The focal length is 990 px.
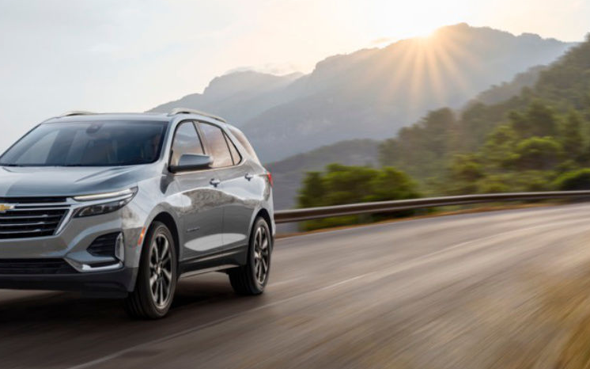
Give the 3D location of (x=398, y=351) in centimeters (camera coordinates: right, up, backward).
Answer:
(76, -124, -746)

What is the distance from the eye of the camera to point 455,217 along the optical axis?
2746 centimetres

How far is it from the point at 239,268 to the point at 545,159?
236 feet

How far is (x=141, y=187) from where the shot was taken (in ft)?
27.0

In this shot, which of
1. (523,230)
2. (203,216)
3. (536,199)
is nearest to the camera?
(203,216)

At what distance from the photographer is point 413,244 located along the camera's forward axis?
1771 cm

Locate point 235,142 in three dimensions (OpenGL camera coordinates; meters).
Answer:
(-0.66, 0.47, -10.95)

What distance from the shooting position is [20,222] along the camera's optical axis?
7.61 meters

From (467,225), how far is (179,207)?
50.4 ft

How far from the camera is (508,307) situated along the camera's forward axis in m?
9.86

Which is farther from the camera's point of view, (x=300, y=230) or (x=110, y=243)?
(x=300, y=230)

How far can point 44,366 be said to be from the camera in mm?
6549

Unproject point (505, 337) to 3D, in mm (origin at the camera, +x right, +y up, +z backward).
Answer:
(1681, -1225, -8164)

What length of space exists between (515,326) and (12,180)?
14.5ft

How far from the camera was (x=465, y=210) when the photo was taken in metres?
33.4

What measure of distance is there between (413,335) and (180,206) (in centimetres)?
232

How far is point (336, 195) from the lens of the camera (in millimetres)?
32925

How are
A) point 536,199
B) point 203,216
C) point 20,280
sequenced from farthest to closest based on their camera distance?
point 536,199 → point 203,216 → point 20,280

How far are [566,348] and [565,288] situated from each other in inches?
163

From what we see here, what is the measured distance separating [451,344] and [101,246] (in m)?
2.82

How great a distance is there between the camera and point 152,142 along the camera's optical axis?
9.10m

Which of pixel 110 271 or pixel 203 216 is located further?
pixel 203 216

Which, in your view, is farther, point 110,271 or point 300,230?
point 300,230
